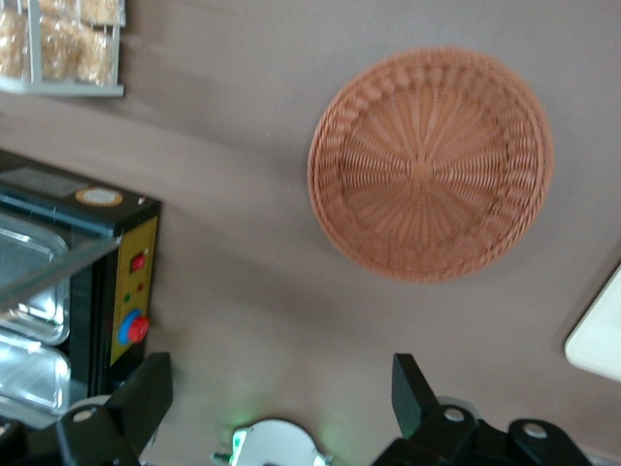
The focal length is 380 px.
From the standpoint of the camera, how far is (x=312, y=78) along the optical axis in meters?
0.501

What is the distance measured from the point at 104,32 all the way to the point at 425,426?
592 mm

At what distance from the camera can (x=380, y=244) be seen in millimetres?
541

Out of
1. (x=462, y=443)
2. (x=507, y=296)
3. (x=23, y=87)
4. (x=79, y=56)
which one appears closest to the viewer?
(x=462, y=443)

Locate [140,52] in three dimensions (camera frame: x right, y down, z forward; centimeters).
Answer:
(-24.3, -26.0, 52.5)

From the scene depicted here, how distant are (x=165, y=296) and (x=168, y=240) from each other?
11.1 centimetres

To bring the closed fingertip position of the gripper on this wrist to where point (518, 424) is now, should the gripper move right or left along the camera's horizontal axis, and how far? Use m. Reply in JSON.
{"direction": "right", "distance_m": 0.067}

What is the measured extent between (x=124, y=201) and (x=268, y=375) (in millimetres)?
388

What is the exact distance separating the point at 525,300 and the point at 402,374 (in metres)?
0.520

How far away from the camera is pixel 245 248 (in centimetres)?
60.6

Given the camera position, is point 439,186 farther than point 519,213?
Yes

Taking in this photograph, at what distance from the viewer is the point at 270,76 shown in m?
0.509

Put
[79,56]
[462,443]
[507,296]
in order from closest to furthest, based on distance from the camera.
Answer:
[462,443], [79,56], [507,296]

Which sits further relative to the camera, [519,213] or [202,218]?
[202,218]

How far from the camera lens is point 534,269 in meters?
0.543

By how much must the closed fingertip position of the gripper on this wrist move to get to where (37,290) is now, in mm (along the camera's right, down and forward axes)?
(-267, 1, 214)

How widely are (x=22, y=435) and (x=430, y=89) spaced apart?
1.616ft

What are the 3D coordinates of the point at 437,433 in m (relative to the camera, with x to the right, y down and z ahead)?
(0.032, 0.050, 0.096)

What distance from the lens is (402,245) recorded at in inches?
21.38

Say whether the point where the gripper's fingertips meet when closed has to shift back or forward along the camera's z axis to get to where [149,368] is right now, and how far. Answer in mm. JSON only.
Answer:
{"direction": "back", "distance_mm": 32}

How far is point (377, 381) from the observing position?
0.656m

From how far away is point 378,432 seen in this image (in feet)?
2.282

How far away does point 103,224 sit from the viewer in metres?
0.488

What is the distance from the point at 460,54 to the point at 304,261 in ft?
1.149

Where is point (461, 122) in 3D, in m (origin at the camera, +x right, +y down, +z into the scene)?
(0.189, -0.147, 0.478)

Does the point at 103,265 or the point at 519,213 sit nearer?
the point at 519,213

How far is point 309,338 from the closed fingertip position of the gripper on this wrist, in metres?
0.499
